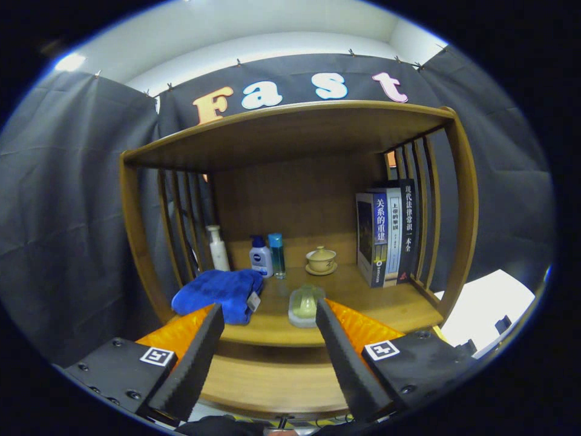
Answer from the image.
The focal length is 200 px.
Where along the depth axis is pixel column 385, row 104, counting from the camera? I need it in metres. Approximately 0.217 metres.
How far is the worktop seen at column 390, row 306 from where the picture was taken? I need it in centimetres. It's roughly 33.2 centimetres from the lens.
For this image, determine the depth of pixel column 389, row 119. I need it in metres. Roughly 0.264 metres.
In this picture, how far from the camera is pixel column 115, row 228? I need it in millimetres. About 687 millimetres.
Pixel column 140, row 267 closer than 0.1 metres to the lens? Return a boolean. False
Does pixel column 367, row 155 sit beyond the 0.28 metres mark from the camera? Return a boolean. True
